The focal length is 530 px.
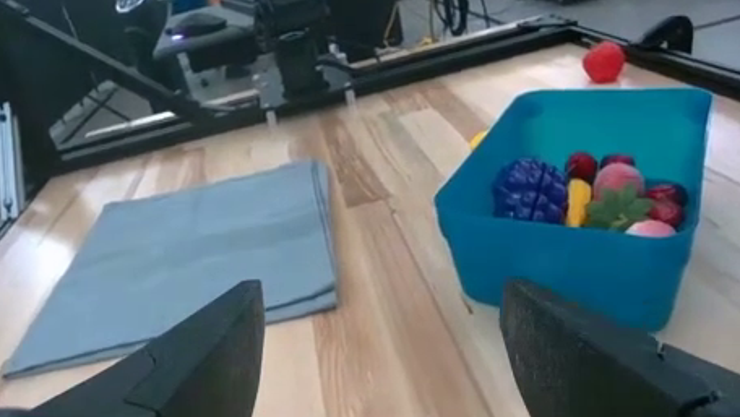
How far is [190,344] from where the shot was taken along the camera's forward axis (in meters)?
0.073

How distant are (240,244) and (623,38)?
0.509 m

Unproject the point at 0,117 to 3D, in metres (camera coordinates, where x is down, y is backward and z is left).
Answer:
(-0.112, -0.609, 0.454)

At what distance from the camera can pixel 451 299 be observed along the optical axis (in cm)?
33.0

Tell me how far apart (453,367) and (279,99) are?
49.0cm

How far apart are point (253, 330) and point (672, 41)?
2.139ft

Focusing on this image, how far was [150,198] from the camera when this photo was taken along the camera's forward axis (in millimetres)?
539

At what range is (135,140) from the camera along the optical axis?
0.676 m

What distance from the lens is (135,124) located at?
2.440 ft

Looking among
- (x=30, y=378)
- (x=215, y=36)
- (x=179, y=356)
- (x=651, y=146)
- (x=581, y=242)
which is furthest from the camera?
(x=215, y=36)

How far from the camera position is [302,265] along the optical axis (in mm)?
382

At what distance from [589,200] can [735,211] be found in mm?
89

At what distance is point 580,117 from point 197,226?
332 mm

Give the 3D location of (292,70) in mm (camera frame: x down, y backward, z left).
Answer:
(-180, -682, 102)

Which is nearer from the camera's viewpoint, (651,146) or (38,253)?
(651,146)

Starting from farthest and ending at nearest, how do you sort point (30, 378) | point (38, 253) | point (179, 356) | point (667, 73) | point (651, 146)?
point (667, 73)
point (38, 253)
point (651, 146)
point (30, 378)
point (179, 356)

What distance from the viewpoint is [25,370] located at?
1.102ft

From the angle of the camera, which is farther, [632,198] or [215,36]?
[215,36]

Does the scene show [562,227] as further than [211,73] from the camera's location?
No

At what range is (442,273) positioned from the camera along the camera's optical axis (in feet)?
1.162

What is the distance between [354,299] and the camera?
34.6 centimetres

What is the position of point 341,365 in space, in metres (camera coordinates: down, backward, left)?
(0.089, -0.297, 0.017)

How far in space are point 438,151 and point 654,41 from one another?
0.944 ft
